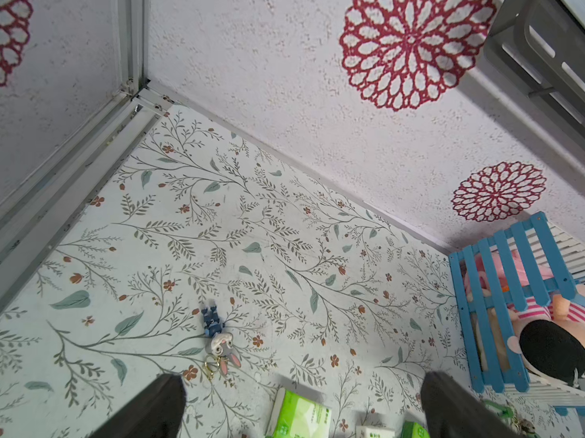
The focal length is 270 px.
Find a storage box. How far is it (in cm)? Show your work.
Pixel: (301, 419)
Opposite edges: (272, 412), (328, 434)
Size in pixels = √((328 − 272)² + (434 − 412)²) = 60 px
Real size ≈ 7.7 cm
Distance = focal length × real size ÷ size in pixels = 270 × 7.7 ÷ 60 = 34.6 cm
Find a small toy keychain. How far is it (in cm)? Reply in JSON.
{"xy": [221, 341], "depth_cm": 32.5}
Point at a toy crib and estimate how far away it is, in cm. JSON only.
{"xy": [539, 240], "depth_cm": 52.1}
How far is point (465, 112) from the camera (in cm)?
46.7
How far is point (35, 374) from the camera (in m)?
0.255
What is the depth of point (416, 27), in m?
0.390
